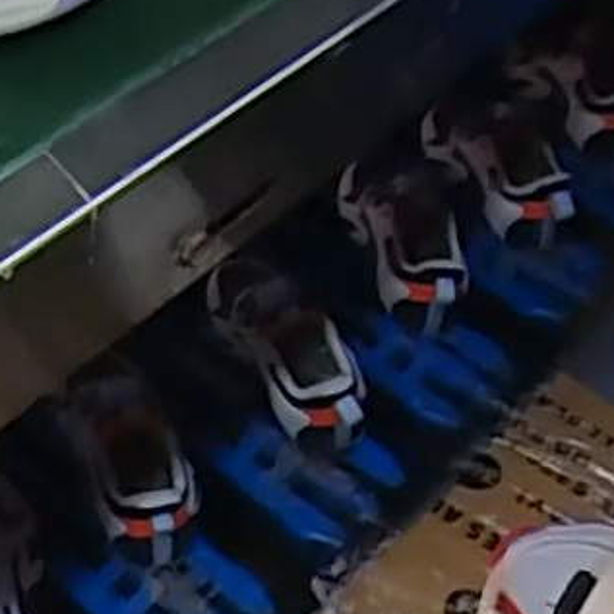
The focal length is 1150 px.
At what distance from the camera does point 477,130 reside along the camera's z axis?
92.9cm

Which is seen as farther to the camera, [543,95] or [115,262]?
[543,95]

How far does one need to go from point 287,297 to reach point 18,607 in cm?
26.4

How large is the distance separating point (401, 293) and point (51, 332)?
25.4cm

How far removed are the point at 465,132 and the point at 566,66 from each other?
0.301 feet

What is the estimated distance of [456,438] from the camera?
82.0cm

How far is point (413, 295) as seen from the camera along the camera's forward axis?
840 mm

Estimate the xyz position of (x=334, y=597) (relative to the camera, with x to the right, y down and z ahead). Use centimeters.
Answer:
(1.6, 17.6, 70.3)

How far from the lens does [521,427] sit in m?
0.781

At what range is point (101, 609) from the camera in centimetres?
73.5

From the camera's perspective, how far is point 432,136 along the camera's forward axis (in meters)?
0.945

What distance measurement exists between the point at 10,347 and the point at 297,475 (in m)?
0.216

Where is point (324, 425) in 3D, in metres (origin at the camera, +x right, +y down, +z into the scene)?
(0.011, 0.079, 0.772)

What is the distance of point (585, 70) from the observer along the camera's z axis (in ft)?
3.059

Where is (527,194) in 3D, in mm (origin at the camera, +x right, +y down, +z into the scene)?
(159, -82, 863)

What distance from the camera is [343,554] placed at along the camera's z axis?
73.9 cm

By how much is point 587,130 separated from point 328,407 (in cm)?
33.4

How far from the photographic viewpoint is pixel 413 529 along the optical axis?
2.422ft

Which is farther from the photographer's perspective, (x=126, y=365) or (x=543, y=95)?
(x=543, y=95)

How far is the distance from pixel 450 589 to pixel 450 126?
15.13 inches

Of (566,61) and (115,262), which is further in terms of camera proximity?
(566,61)
